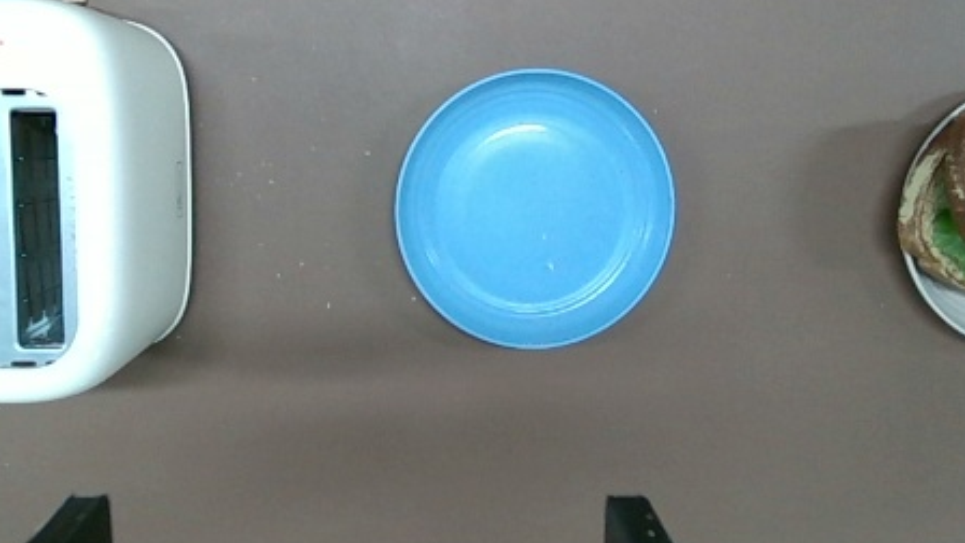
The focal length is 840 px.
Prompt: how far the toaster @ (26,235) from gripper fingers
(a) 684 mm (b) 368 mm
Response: b

